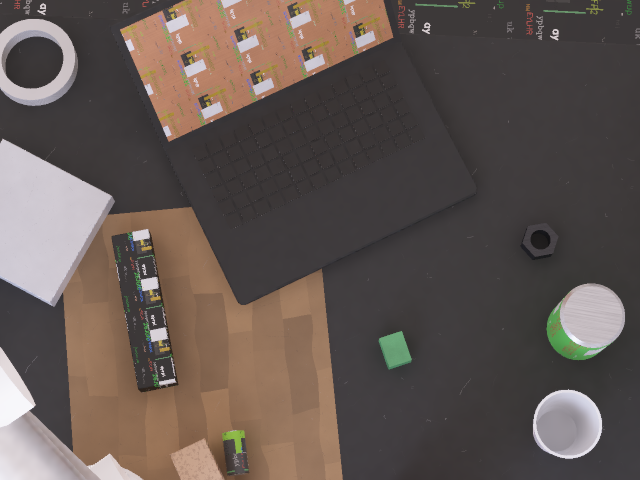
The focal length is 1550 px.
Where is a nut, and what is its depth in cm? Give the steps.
Position in the image: (546, 233)
Edge pixels: (533, 259), (545, 223)
Size in the image = √((545 - 533)² + (259 - 223)²) = 38 px
Actual size ≈ 4.6 cm
Distance = focal length · actual size / size in the image = 1550 · 4.6 / 38 = 187.6 cm
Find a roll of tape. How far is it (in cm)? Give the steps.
Position in the image: (62, 78)
Edge pixels: (39, 19), (39, 105)
Size in the image = 105 - 19 = 86 px
Actual size ≈ 10.8 cm
Distance = focal length · actual size / size in the image = 1550 · 10.8 / 86 = 194.7 cm
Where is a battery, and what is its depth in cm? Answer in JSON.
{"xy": [235, 453], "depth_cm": 179.8}
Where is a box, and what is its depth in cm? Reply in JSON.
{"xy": [44, 222], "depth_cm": 185.1}
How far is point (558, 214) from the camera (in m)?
1.888
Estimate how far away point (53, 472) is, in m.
1.290
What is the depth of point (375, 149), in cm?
189.0
